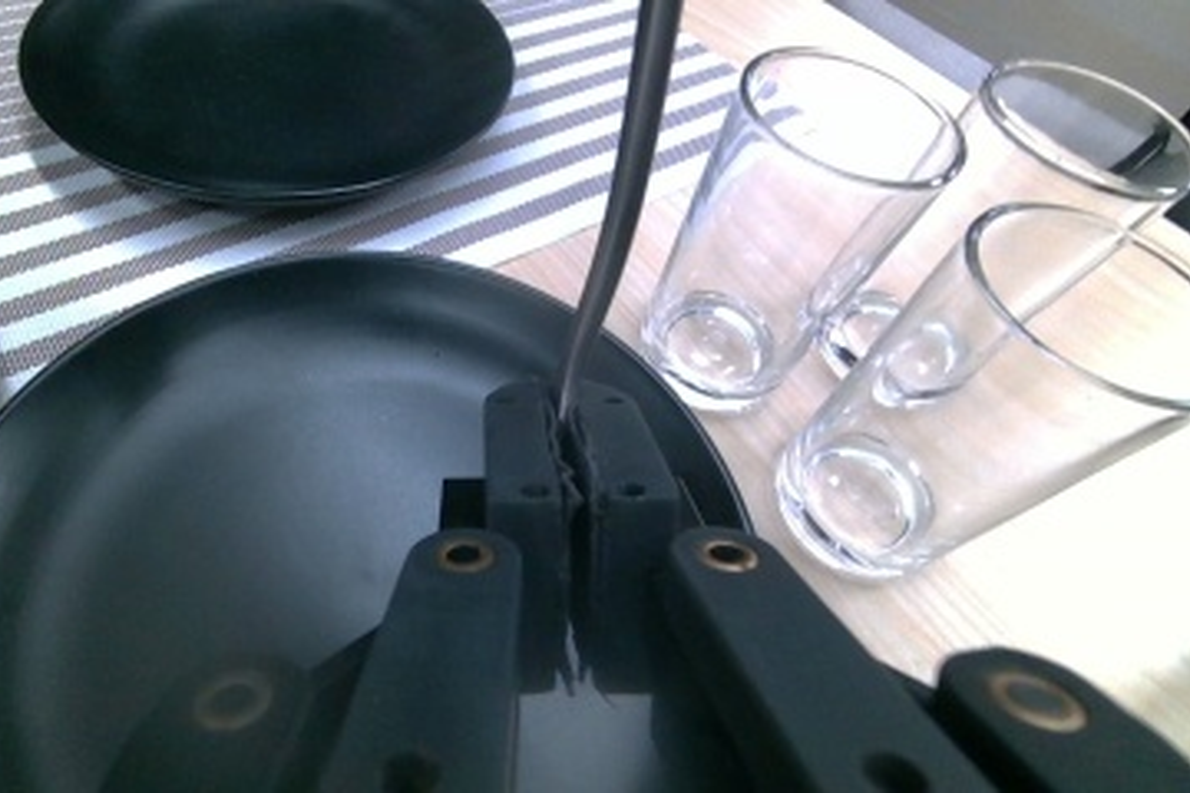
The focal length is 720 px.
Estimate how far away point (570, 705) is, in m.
0.184
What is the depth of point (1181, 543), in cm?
25.8
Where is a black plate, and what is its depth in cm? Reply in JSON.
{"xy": [242, 100], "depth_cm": 32.4}
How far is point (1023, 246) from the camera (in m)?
0.185
